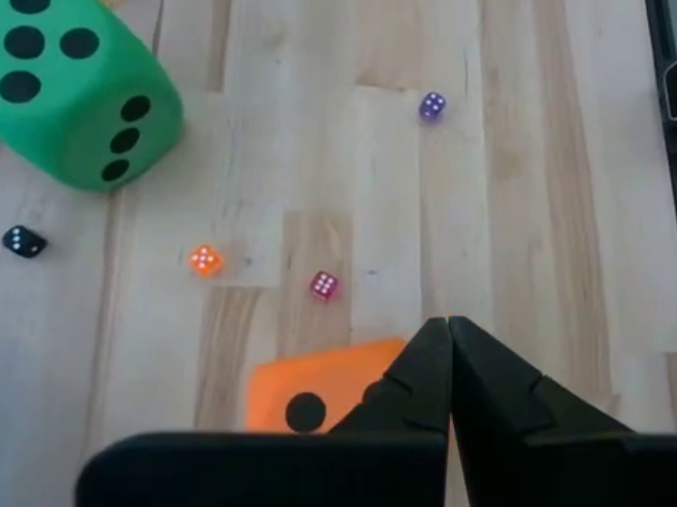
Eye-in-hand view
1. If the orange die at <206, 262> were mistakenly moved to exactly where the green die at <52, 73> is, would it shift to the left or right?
left
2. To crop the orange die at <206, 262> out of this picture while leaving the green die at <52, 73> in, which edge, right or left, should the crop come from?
right
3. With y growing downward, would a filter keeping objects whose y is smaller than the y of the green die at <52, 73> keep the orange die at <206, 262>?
no
